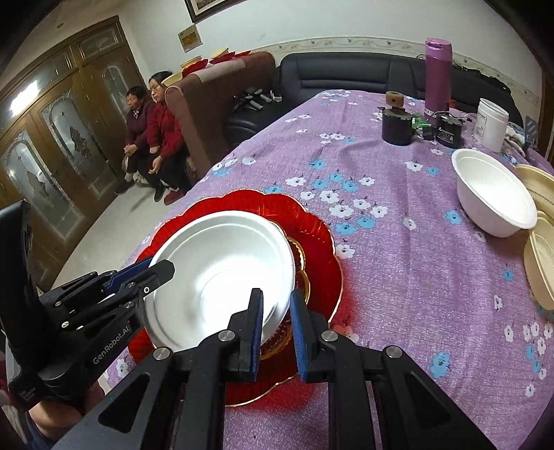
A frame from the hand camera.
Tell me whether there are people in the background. Yes, there are.
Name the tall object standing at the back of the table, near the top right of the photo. It is a tall purple flask or bottle.
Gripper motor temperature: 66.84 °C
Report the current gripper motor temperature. 66.84 °C
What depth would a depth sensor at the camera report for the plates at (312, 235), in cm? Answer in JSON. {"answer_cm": 17.7}
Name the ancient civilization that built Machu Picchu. Machu Picchu was built by the Inca civilization.
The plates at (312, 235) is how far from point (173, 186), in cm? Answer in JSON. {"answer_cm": 173.4}
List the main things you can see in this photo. There are white bowls, a red and gold plate, a purple bottle, some dark jars, a floral tablecloth, a black gripper, a sofa, wooden doors and seated people.
